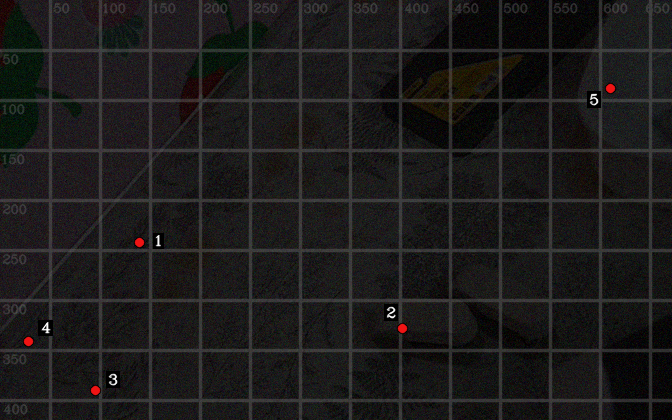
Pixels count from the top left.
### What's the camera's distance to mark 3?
Around 45.7 centimeters.

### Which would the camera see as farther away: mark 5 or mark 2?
Mark 5.

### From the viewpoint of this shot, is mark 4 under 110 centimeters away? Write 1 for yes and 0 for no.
1

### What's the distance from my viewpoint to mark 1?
Around 53.5 centimeters.

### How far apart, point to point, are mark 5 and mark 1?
Around 40.0 centimeters.

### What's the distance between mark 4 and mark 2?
Around 35.4 centimeters.

